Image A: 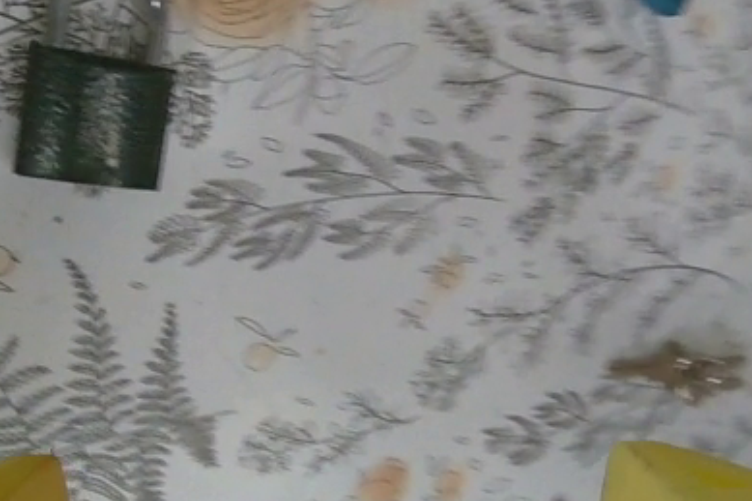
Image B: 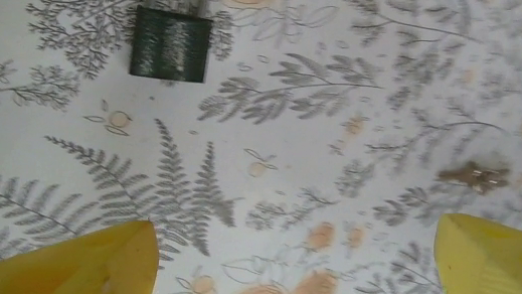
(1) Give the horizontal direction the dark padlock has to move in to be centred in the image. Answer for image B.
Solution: right
